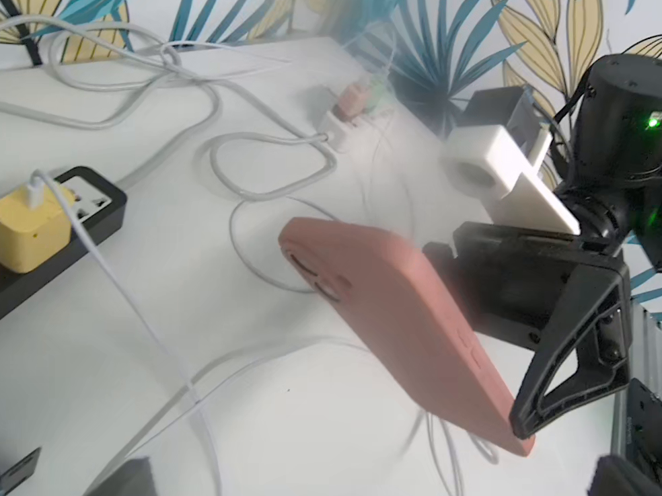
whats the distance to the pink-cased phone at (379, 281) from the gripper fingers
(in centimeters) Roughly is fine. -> about 7 cm
